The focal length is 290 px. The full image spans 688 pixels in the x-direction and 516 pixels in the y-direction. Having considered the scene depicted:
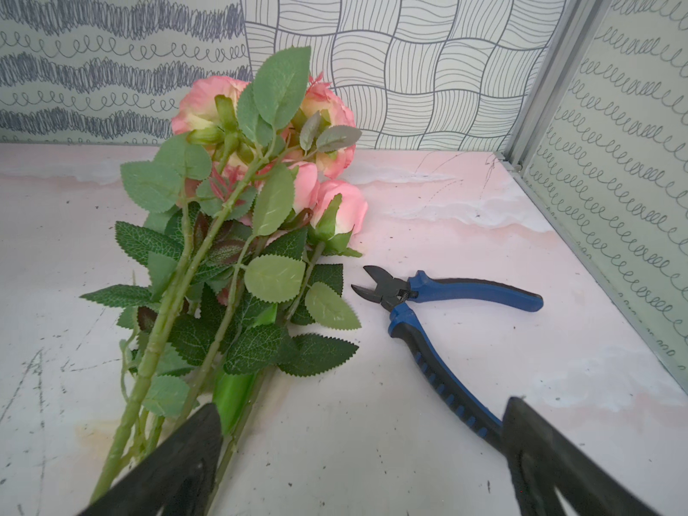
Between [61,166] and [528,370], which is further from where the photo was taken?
[61,166]

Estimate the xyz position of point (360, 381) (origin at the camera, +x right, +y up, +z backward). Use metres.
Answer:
(0.012, -0.077, -0.196)

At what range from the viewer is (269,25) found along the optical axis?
330 millimetres

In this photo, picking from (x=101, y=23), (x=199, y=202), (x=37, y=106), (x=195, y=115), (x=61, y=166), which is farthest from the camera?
(x=37, y=106)

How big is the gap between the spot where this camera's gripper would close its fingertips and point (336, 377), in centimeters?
10.5

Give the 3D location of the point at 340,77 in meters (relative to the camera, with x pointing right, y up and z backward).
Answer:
(-0.004, 0.218, -0.370)

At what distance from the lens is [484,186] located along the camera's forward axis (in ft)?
1.176

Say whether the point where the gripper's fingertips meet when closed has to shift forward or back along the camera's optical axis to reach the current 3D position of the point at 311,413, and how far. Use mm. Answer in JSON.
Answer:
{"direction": "forward", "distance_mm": 87}

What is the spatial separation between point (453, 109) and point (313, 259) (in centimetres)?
31.9

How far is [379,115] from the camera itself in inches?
15.93

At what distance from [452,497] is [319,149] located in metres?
0.240

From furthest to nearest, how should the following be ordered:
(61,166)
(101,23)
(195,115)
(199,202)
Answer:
(61,166) → (101,23) → (195,115) → (199,202)

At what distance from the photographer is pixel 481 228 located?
305 mm

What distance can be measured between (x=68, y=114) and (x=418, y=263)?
47.3 centimetres

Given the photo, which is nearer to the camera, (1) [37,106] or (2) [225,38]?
(2) [225,38]

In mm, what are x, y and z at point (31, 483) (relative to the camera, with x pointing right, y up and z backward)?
(-159, -108, -158)

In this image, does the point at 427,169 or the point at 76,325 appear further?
the point at 427,169

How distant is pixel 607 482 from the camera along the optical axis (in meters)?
0.060

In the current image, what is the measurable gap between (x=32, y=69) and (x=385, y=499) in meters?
0.537

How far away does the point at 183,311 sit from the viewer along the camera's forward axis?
0.184 meters

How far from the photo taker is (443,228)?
0.302 meters

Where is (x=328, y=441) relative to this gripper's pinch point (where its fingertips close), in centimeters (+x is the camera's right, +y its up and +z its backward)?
(-1.4, -5.2, -7.7)

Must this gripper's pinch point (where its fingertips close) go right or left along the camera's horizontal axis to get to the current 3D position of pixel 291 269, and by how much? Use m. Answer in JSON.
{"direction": "left", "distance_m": 0.037}

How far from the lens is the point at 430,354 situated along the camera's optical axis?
18.9 cm

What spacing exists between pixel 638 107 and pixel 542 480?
387 mm

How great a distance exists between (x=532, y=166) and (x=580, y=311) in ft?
0.949

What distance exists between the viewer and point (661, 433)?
178 mm
